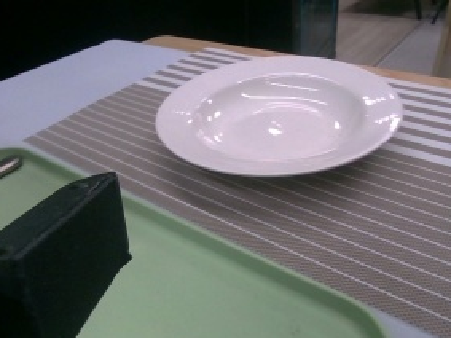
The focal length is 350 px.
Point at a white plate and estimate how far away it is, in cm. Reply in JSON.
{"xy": [274, 115], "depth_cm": 34.8}
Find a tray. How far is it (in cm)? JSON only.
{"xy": [206, 314], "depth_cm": 19.1}
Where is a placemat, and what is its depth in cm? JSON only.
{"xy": [357, 224], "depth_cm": 24.0}
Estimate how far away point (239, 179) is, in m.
0.285
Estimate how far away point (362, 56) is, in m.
2.331
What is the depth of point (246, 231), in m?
0.241
